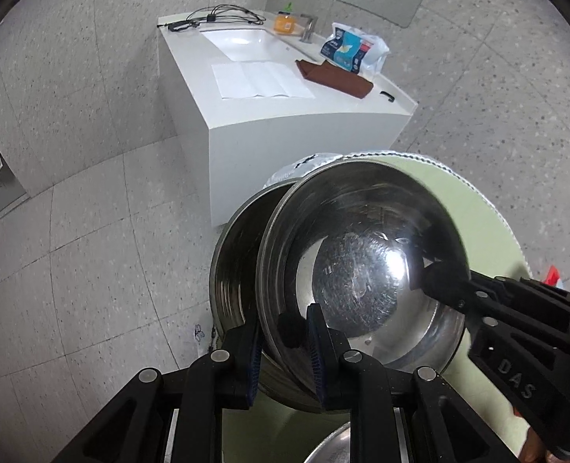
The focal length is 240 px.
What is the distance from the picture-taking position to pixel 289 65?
0.582 metres

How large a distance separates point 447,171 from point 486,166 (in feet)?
0.874

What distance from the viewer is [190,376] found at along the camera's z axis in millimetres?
63

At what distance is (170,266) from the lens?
42.22 inches

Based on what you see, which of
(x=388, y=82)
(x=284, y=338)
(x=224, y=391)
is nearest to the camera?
(x=224, y=391)

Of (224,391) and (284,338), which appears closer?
(224,391)

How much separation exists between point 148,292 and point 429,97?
1308mm

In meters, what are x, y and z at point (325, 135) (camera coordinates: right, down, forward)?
(0.092, -0.225, 0.532)

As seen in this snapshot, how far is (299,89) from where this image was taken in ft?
1.625

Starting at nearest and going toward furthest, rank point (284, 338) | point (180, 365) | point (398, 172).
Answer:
point (284, 338) < point (398, 172) < point (180, 365)

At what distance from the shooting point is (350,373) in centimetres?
6.9

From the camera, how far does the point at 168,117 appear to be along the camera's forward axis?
1.218 metres

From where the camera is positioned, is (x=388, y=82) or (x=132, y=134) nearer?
(x=388, y=82)

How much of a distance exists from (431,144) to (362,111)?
24.2 centimetres

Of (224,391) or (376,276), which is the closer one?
(224,391)

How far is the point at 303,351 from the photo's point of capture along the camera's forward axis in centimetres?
11.5

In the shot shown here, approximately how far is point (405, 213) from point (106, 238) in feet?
4.478

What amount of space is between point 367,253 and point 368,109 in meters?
0.521

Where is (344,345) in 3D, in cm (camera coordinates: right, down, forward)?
(2.3, 4.4, 8.5)

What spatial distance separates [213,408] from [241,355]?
0.028m

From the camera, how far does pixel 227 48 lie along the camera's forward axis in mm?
606

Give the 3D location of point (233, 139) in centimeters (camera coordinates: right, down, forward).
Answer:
(-9.4, -16.8, 41.6)

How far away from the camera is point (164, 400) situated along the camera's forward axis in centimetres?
5.8
